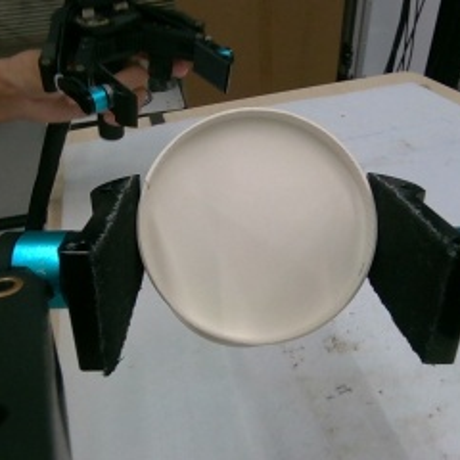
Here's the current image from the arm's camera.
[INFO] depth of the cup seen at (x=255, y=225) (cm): 9.6
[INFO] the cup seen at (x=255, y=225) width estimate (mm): 54
